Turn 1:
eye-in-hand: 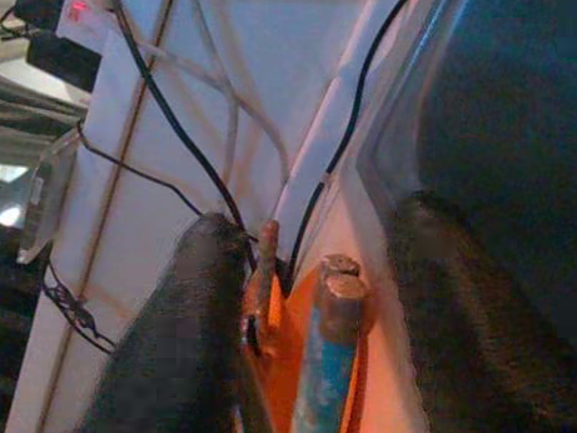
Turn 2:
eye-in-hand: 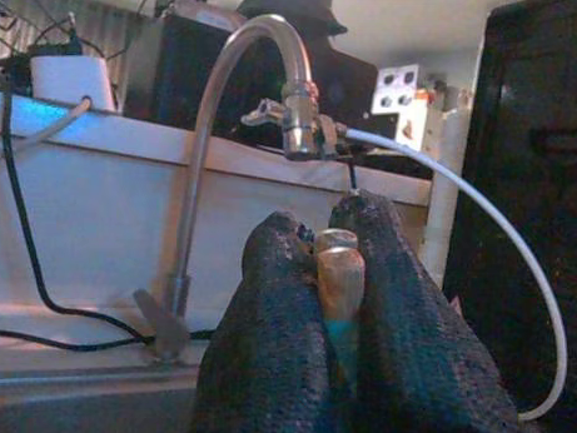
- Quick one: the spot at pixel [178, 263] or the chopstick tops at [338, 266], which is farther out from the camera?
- The spot at pixel [178, 263].
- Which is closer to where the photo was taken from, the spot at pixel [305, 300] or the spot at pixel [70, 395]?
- The spot at pixel [305, 300].
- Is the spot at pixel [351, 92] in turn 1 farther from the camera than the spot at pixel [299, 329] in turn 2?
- Yep.
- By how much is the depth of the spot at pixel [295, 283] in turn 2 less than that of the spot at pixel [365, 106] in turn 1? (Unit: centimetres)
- 36.5 centimeters.
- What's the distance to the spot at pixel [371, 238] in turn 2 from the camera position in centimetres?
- Approx. 8.0 centimeters.
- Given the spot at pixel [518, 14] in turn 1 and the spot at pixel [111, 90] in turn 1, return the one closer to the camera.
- The spot at pixel [518, 14] in turn 1.
